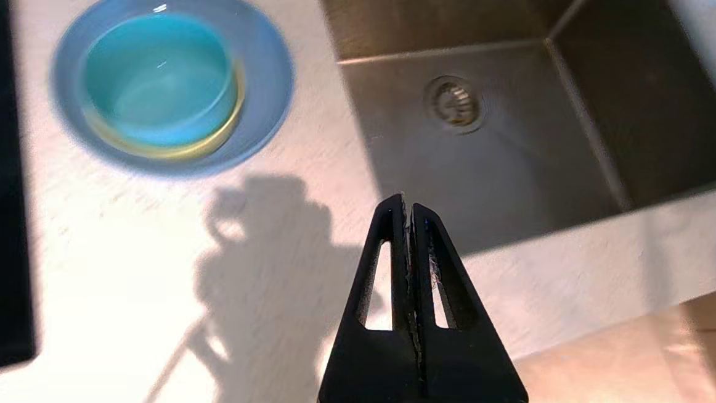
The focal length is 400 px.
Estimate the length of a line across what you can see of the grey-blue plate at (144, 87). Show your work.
Actual size ≈ 19.9 cm
Endpoints: (52, 87), (292, 87)
Apparent size = 292 - 52 = 240 px
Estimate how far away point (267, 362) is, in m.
0.319
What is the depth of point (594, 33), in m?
0.684
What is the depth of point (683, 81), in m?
0.564
